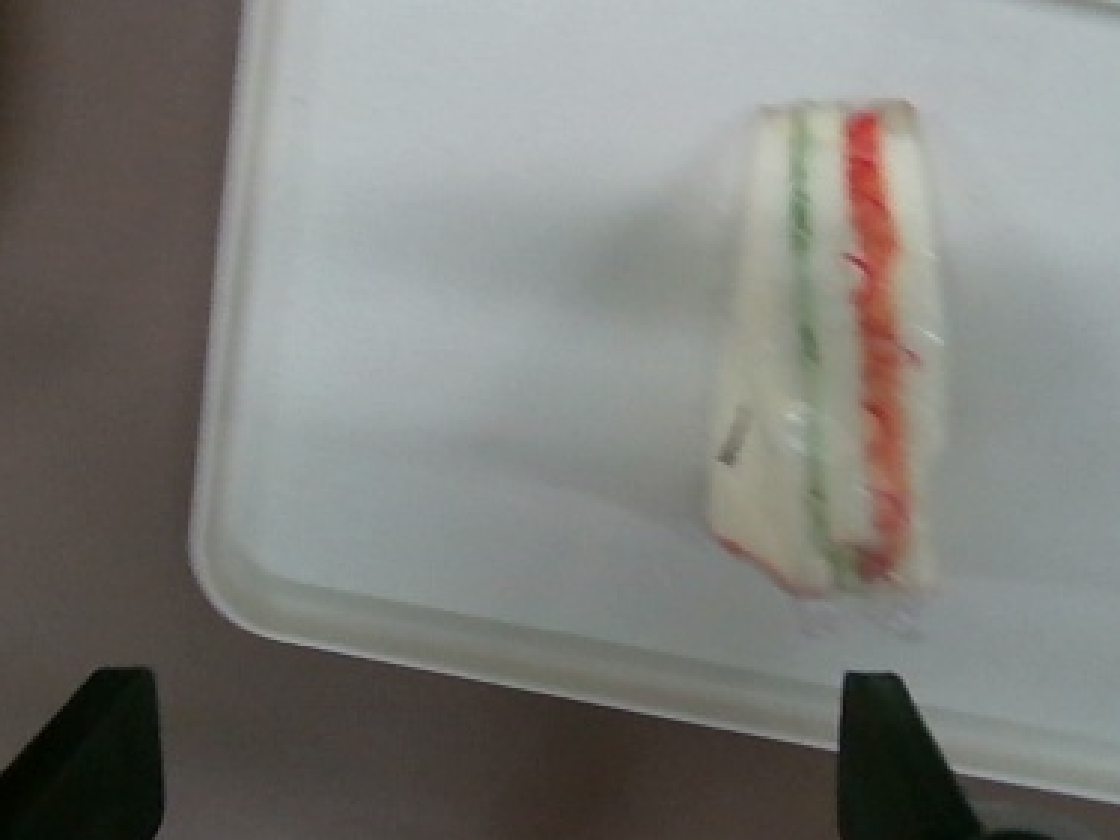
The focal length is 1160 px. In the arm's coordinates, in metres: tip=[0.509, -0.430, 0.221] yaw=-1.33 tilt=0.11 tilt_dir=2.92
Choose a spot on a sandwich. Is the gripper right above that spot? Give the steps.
Sandwich: pixel (835, 350)
Spot straight below the gripper: (585, 304)
Error right in the picture ≈ 0.077 m
Error up in the picture ≈ -0.010 m
Picture right, in the arm's axes = (cos(yaw), sin(yaw)) = (cos(-1.33), sin(-1.33)) = (0.238, -0.971)
Picture up, in the arm's axes = (-sin(yaw), cos(yaw)) = (0.971, 0.238)
Move = error right × picture right + error up × picture up = 0.077 × (0.238, -0.971) + (-0.010) × (0.971, 0.238) = (0.009, -0.077) m
Target = tip + move = (0.509, -0.430) + (0.009, -0.077) = (0.518, -0.507) m
Distance to move = √(0.009² + (-0.077)²) = 0.078 m
Lined up (within 0.02 m)? 0.078 ≥ 0.02, so no
